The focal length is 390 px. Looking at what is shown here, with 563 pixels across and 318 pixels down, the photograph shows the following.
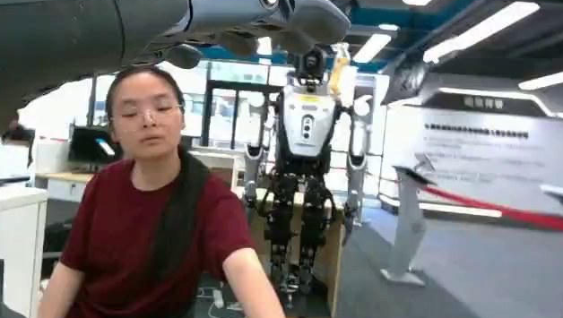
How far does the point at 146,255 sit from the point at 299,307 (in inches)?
53.89

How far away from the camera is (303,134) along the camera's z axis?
5.544 feet

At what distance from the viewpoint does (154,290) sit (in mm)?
763

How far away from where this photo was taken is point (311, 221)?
70.99 inches

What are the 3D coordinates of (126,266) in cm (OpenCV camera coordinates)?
(-31.0, 21.5, 74.8)

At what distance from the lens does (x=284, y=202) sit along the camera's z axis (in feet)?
5.967

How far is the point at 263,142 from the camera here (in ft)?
5.781

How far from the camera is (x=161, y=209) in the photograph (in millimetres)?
771

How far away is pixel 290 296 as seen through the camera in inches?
77.13

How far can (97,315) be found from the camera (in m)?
0.763

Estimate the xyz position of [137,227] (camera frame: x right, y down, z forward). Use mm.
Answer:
(-291, 139, 757)

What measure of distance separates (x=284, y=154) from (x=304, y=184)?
0.631 ft

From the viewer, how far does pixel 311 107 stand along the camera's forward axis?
5.516 ft

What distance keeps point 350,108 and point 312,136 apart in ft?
0.727

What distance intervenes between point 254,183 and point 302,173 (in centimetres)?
23.1

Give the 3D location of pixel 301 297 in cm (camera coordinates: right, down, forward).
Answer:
(9.6, 69.6, 196.1)
